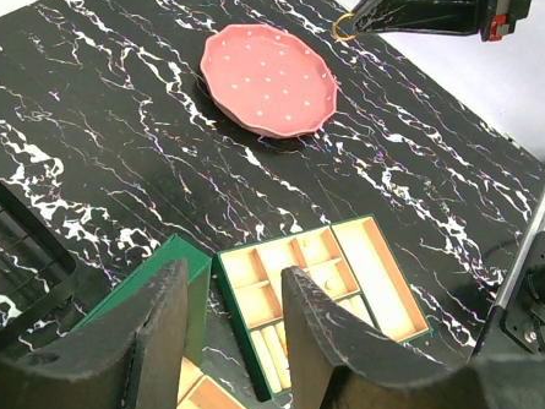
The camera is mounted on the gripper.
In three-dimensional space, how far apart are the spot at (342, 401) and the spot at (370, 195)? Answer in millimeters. ~590mm
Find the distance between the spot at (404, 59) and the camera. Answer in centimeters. ~82.7cm
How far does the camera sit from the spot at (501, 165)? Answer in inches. ~30.7in
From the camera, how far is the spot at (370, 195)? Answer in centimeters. ~64.6cm
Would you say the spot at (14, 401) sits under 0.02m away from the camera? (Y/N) N
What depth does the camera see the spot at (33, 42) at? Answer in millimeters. ~569mm
